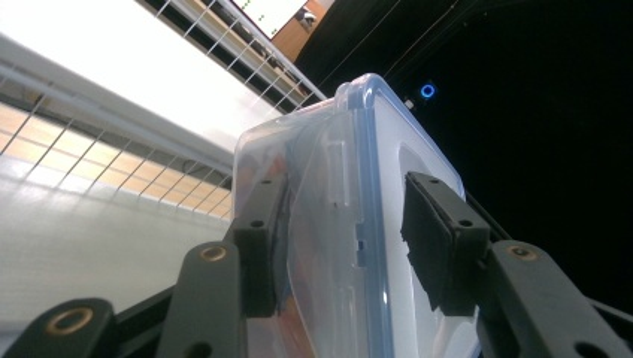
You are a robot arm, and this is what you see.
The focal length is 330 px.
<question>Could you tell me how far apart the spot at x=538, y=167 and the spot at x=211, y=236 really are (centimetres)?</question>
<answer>120.9 centimetres</answer>
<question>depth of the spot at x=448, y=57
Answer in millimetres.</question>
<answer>1409 millimetres</answer>
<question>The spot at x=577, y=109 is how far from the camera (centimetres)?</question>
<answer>115.6 centimetres</answer>
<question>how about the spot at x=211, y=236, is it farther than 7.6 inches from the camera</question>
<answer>yep</answer>
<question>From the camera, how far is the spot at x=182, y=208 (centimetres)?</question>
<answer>42.4 centimetres</answer>
